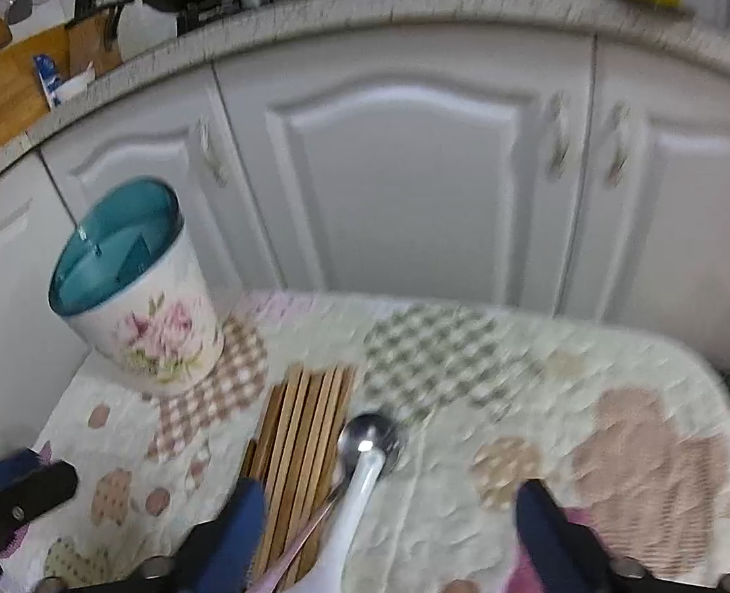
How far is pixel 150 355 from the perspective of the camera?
26.1cm

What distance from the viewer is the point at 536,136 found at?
1.372 feet

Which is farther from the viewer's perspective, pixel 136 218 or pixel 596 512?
pixel 136 218

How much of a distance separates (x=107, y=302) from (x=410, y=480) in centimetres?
21.7

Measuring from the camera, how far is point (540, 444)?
0.217 meters

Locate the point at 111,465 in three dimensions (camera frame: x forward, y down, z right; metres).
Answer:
(0.253, 0.120, -0.203)

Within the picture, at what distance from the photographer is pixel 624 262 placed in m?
0.486

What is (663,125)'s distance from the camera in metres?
0.348

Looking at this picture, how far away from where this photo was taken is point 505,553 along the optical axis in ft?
0.565

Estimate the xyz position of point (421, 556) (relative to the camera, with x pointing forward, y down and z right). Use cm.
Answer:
(18.0, 13.5, 2.9)

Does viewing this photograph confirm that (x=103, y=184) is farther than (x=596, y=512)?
Yes

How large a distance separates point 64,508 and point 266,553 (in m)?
0.192

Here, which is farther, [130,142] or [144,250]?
[130,142]

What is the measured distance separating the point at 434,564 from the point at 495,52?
1.514 feet

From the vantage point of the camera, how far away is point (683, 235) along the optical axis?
423 millimetres

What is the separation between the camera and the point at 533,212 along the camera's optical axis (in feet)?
1.591

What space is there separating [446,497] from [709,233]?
1.680 feet

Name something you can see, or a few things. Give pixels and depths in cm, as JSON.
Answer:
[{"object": "holder", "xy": [135, 287], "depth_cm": 22.8}, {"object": "chopsticks", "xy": [299, 439], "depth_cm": 24.4}]
